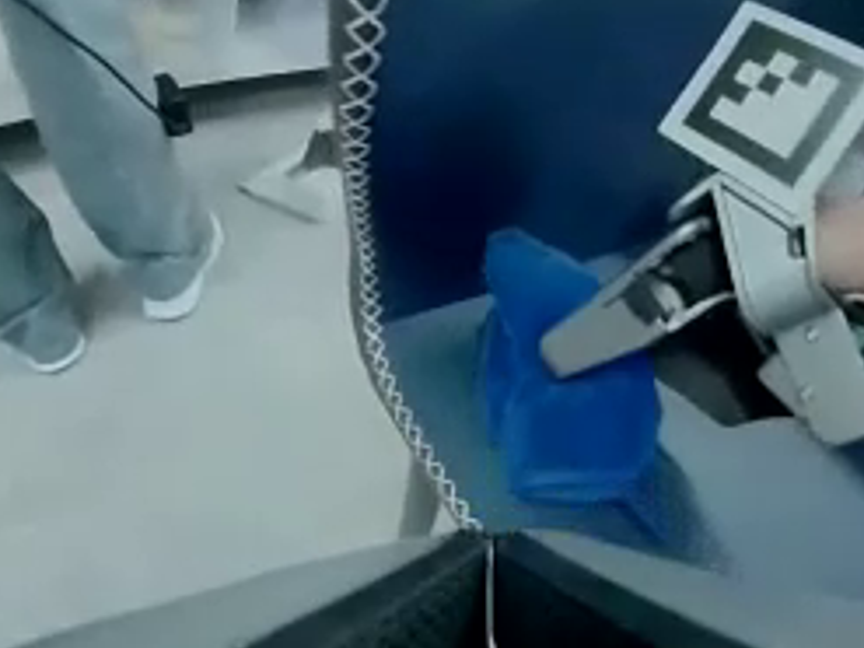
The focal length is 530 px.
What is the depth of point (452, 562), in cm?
9.4
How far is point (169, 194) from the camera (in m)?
0.68
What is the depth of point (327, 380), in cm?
77.1
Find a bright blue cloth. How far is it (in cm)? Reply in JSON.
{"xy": [575, 439], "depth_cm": 25.0}
